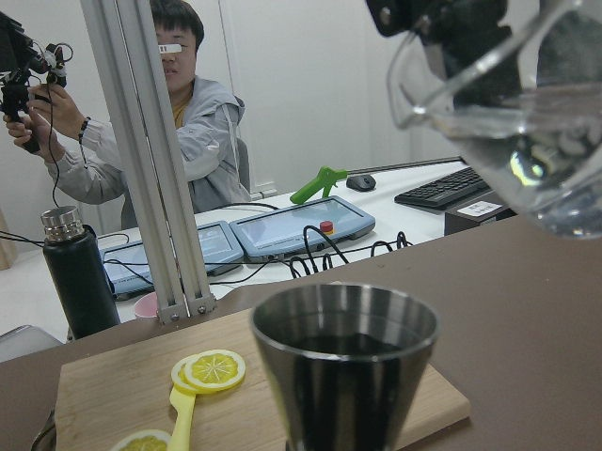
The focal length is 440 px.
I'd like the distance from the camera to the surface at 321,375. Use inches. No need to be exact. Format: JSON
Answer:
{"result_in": 6}
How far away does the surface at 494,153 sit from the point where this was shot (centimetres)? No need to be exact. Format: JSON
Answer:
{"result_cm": 11}
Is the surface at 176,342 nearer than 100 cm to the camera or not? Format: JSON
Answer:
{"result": true}
